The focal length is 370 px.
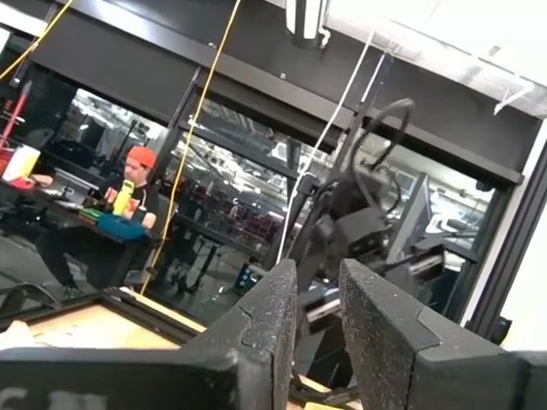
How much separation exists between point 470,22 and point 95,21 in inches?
126.85

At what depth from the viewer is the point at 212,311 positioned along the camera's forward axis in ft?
11.409

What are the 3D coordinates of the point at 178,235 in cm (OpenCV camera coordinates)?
(-88.9, 28.4, 347.2)

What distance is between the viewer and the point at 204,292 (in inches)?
136.63

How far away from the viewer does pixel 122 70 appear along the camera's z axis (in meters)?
3.397

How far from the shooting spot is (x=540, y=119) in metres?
3.500

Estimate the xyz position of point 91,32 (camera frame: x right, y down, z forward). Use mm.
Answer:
(-1649, -1567, 3373)

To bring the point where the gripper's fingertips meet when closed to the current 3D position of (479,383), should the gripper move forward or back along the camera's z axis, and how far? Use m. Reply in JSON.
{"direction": "back", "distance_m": 0.068}

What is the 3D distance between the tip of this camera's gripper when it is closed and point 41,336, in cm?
58.5

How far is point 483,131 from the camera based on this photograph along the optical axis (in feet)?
11.411

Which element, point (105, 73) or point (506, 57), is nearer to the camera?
point (506, 57)

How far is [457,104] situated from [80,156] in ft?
11.679

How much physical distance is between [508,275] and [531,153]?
3467mm

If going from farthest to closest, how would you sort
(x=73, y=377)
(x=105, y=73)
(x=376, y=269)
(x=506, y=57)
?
(x=105, y=73), (x=506, y=57), (x=376, y=269), (x=73, y=377)

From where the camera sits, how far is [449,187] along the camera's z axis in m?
3.652

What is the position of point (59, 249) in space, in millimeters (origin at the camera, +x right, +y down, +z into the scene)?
(-1417, 300, 2460)

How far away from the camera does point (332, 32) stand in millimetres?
3507

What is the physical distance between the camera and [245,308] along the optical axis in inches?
2.87

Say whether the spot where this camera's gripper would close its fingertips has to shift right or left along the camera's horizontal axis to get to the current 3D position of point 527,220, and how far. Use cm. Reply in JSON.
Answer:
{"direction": "right", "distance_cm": 48.2}

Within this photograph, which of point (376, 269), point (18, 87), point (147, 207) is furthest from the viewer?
point (147, 207)

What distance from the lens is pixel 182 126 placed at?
350.6 centimetres

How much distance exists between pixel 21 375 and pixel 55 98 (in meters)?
3.852

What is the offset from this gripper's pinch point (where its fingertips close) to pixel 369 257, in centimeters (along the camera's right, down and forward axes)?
(9.4, 3.8, 29.6)

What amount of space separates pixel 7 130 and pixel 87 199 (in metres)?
0.531

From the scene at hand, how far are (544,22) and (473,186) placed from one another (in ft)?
5.078

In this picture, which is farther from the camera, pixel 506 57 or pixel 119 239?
pixel 506 57

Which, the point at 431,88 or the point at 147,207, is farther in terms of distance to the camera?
the point at 431,88
